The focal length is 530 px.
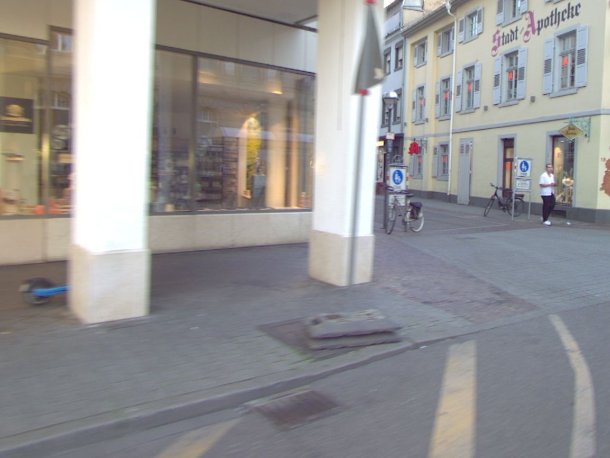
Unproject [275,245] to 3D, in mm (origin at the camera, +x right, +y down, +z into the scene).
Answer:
(-542, 292, 10036)

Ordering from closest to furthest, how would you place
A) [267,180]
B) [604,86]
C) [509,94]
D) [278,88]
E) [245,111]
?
[278,88]
[267,180]
[245,111]
[604,86]
[509,94]

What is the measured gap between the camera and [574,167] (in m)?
19.8

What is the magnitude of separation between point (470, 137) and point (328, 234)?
20004mm

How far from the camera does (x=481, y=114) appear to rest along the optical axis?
23.9 m

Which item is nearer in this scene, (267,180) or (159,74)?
(159,74)

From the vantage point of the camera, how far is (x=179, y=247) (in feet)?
30.2

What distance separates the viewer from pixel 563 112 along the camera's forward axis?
18385mm

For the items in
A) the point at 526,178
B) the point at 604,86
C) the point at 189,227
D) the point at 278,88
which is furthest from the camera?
the point at 526,178

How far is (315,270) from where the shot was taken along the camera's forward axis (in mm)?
7398

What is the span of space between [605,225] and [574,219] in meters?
1.71

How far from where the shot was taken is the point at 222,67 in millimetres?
10085

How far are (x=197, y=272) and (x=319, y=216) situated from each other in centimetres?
185

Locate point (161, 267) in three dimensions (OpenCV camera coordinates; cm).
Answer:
(-206, 52, 790)

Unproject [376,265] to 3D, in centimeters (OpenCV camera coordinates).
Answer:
(115, 55, 837)

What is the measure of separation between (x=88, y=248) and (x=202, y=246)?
4.24m

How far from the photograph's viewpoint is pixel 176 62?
9584 millimetres

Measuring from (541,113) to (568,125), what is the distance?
9.70ft

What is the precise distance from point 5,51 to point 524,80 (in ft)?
61.5

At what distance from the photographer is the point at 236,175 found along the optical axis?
1600 centimetres

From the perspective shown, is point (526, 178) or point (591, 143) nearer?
point (591, 143)

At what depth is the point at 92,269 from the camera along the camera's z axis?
5.06 m

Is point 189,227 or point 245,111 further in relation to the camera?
point 245,111
